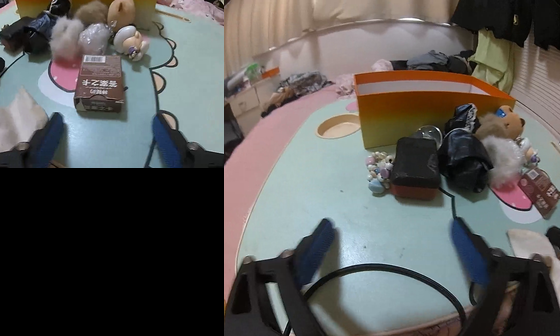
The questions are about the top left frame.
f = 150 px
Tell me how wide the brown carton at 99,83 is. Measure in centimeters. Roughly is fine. About 4 cm, judging by the image.
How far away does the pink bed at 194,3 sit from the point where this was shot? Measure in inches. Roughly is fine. I'd estimate 25 in.
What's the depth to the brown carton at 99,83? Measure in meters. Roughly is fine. 0.12 m or so.
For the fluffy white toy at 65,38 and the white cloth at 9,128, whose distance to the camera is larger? The fluffy white toy lies farther out.
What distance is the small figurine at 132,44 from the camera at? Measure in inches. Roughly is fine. Roughly 6 in from the viewpoint.
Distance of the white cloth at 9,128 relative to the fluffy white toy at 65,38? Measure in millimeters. About 103 mm apart.
